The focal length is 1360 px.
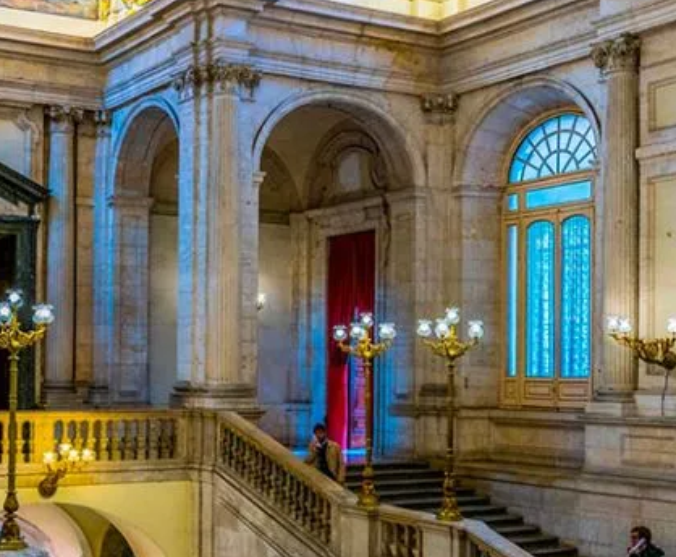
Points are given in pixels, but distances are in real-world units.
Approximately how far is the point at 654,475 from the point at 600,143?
14.5 ft

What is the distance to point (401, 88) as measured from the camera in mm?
21129

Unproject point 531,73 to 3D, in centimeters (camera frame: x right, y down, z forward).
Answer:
(280, -297, 1985)

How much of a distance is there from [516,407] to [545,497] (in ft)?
7.53

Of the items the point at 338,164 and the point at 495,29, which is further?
the point at 338,164

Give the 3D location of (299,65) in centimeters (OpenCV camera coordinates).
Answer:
(-56, -314, 2004)

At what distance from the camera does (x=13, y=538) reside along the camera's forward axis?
1207 cm

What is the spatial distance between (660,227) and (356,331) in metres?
4.41

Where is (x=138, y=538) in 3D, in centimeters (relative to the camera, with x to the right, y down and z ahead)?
(-277, 359, 1901)

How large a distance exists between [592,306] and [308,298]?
6.87 m

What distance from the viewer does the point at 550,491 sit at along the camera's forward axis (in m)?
18.6

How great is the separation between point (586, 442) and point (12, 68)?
10752 mm

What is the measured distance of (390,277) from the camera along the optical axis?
2227 cm

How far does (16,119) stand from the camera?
2194 centimetres

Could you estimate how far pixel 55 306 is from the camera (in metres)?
22.1

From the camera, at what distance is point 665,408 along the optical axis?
17.0 m

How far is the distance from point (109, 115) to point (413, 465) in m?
7.59

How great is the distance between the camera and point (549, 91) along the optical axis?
65.4 ft

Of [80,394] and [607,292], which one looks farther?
[80,394]

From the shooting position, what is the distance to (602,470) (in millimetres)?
17800
